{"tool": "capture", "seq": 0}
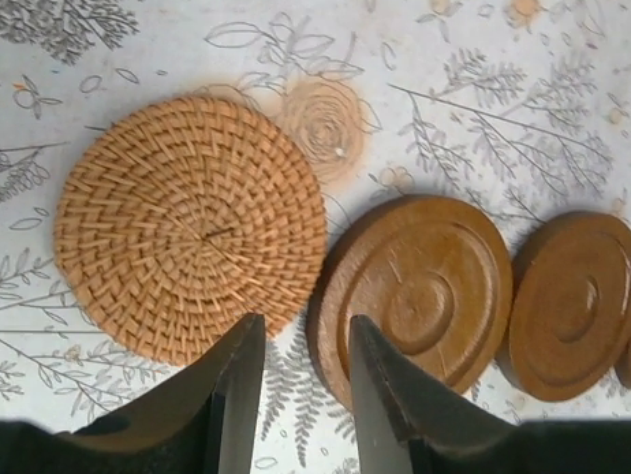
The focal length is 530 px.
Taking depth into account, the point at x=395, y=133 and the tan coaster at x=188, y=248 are 10.0cm apart.
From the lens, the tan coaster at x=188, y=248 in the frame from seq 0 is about 19.1cm away.
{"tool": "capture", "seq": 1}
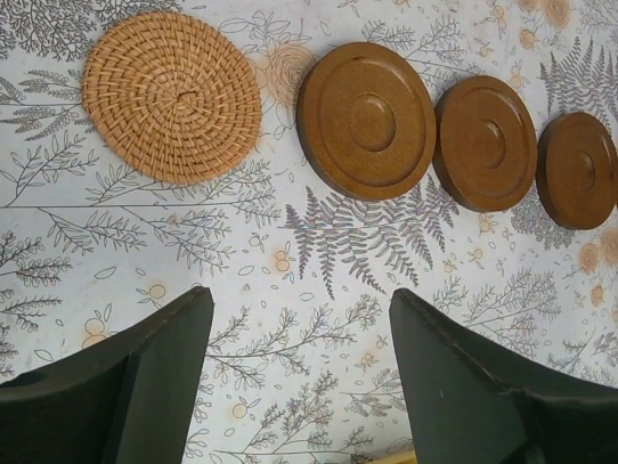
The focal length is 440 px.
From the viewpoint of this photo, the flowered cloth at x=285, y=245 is 28.6cm away.
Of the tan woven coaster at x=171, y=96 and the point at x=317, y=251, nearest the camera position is the tan woven coaster at x=171, y=96.
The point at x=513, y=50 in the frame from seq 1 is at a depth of 38.6cm.
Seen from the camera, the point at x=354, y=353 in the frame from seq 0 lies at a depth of 12.0cm.
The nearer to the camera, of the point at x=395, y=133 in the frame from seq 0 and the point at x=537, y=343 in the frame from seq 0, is the point at x=395, y=133 in the frame from seq 0.
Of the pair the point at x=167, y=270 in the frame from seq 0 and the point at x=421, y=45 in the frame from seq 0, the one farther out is the point at x=421, y=45 in the frame from seq 0.
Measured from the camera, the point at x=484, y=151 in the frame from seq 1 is 35.4cm away.
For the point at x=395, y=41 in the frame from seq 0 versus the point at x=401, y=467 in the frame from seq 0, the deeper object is the point at x=395, y=41 in the frame from seq 0.
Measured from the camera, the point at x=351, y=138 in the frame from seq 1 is 30.2cm away.
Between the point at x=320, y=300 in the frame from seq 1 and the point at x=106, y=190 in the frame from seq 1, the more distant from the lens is the point at x=320, y=300 in the frame from seq 1.
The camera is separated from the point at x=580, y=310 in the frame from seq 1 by 41.4cm.
